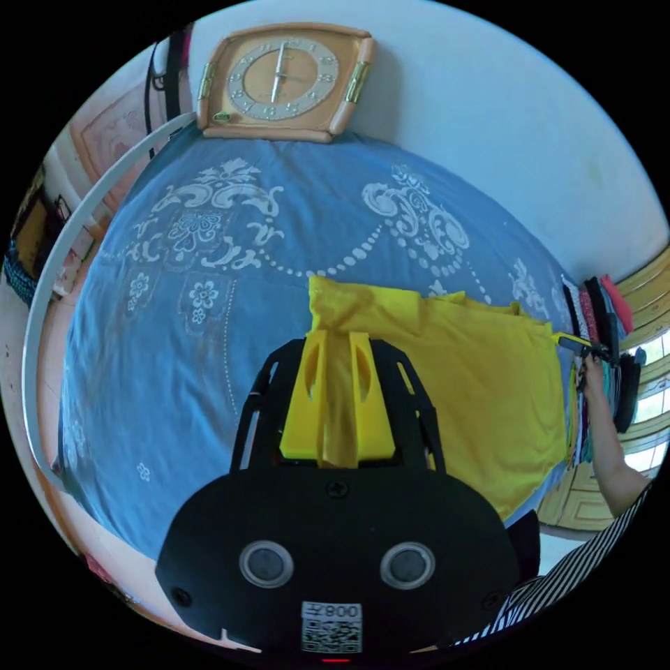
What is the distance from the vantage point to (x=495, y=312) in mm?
417

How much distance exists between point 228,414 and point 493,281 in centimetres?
71.9

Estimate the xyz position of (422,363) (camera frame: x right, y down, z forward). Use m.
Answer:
(0.154, 0.041, 0.330)

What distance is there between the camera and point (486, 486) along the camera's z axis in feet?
0.988

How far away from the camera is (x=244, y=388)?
261mm

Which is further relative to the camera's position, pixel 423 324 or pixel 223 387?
pixel 423 324

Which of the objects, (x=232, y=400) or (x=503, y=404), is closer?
(x=232, y=400)

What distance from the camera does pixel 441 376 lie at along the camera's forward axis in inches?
13.11

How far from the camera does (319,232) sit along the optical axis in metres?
0.351

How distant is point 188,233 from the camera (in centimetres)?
29.0

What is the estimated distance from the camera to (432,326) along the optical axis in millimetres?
352

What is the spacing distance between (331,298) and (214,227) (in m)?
0.282

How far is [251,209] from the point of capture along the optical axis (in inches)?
13.06

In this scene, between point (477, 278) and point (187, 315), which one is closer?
point (187, 315)

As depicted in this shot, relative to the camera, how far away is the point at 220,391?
0.823ft

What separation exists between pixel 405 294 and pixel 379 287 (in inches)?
1.97

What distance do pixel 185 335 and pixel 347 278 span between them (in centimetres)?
29.3

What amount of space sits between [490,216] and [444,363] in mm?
749

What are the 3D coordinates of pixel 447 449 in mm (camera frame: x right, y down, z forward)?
(211, 208, 305)

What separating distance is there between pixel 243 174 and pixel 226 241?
0.774 feet

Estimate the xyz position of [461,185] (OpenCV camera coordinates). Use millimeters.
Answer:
(524, -646, 562)
